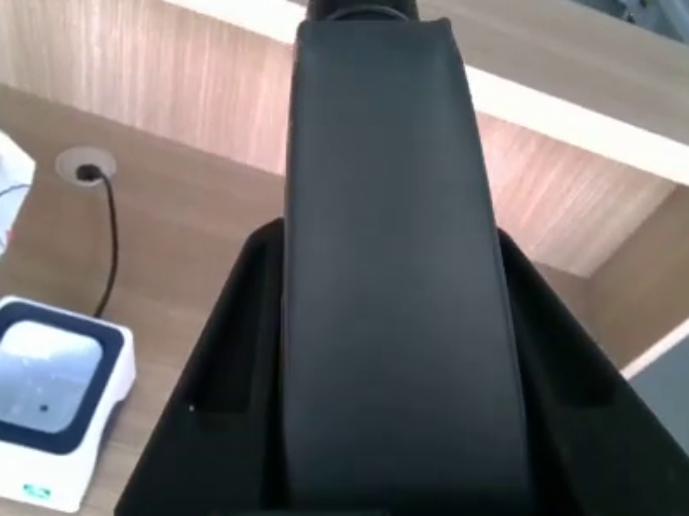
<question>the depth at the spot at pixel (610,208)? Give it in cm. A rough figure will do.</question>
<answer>55cm.</answer>
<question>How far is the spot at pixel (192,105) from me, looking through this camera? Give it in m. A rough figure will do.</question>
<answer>0.57m.</answer>
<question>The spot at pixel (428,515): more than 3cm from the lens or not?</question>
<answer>Yep.</answer>
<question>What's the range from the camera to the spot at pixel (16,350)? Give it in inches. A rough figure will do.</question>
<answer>13in.</answer>
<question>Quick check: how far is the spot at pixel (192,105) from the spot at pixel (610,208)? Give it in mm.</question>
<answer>428mm.</answer>
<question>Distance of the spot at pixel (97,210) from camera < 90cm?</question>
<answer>Yep.</answer>
